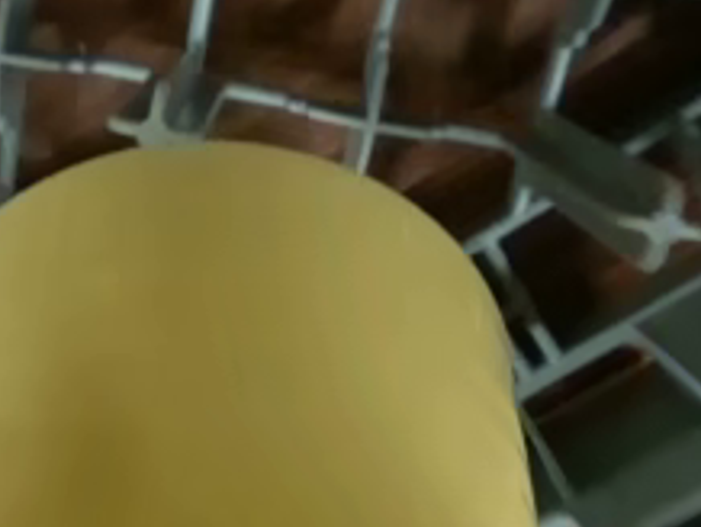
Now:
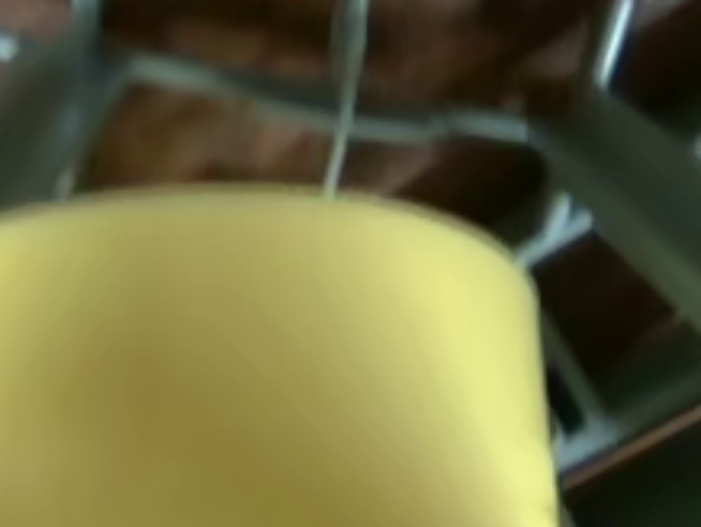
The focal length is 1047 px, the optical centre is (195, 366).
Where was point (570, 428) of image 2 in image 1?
[535, 364]
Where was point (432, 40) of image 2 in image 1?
[432, 80]
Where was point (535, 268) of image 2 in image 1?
[504, 241]
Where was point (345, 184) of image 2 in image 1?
[370, 183]
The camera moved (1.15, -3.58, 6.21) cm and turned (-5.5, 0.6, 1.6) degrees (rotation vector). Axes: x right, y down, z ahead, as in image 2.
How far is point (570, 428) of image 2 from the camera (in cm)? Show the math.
Match in image 1: (535, 364)
Lens distortion: small
Corrected for the turn = (535, 364) rotated by (5.5, -0.6, -1.6) degrees = (523, 254)
Disparity in y = 254 - 428 = -174 px
Pixels from centre = 254 - 366 = -112 px
Depth = (focal length * move down - pixels from centre * move ahead) / disparity = (1047 * (-3.58) - (-112) * 6.21) / (-174) = (-3748.26 - (-695.52)) / (-174) = -3052.74 / (-174) = 17.5 cm
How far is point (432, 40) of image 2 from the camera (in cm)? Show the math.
Match in image 1: (432, 80)
Lens distortion: small
Corrected for the turn = (432, 80) rotated by (5.5, -0.6, -1.6) degrees = (418, -37)
Disparity in y = -37 - 40 = -77 px
Pixels from centre = -37 - 366 = -403 px
Depth = (focal length * move down - pixels from centre * move ahead) / disparity = (1047 * (-3.58) - (-403) * 6.21) / (-77) = (-3748.26 - (-2502.63)) / (-77) = -1245.63 / (-77) = 16.2 cm
